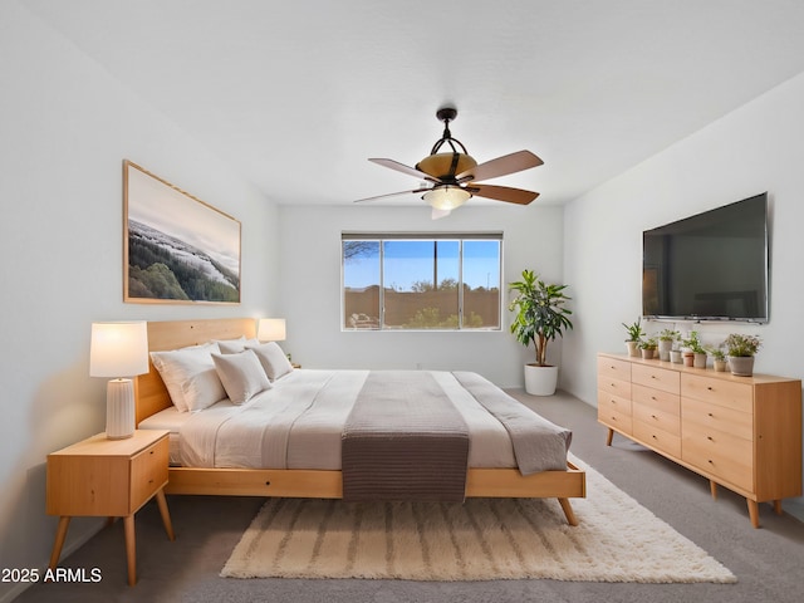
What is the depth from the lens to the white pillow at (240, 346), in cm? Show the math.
Edges: (217, 348), (259, 342)
True size across the line of sight ~ 35.7 cm
Size in the image = sqrt((259 - 217)**2 + (348 - 342)**2) = 42 px
Focal length ~ 400 px
Depth = focal length * true size / size in the image = 400 * 35.7 / 42 = 340.0 cm
